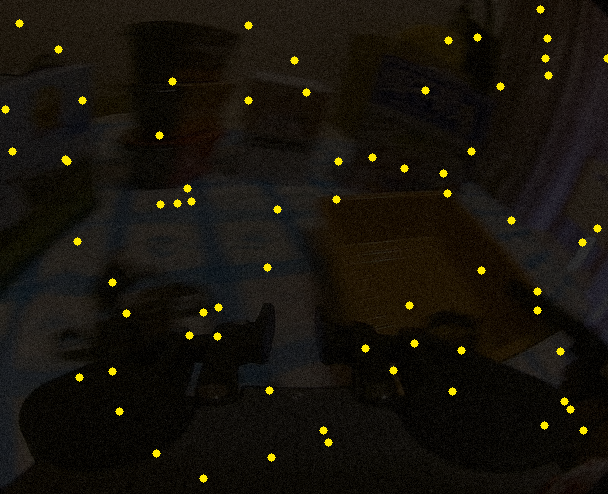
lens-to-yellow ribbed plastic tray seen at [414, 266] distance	35.2 cm.
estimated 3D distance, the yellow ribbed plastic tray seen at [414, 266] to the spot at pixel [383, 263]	4.4 cm.
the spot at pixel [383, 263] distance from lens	35.6 cm.
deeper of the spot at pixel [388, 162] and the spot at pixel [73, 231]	The spot at pixel [388, 162].
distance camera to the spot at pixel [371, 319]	28.4 cm.
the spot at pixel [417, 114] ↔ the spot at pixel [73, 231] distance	55.9 cm.
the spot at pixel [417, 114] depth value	42.8 cm.
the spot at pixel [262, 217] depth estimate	40.0 cm.
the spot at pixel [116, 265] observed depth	23.8 cm.
